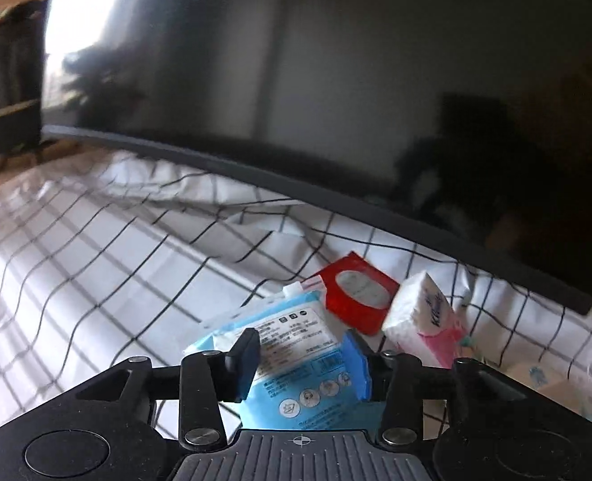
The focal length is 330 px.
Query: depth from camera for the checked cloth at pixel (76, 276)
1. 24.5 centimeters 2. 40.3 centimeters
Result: 1
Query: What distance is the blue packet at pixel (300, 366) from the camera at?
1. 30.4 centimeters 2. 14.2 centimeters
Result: 2
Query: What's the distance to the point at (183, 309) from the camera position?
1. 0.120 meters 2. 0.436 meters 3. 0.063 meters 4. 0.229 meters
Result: 4
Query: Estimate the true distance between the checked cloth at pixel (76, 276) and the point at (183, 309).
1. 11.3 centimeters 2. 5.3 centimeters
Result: 1
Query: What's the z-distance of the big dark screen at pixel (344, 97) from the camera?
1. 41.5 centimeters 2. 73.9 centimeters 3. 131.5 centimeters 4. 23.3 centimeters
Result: 4
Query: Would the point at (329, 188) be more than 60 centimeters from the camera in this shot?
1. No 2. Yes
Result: 1
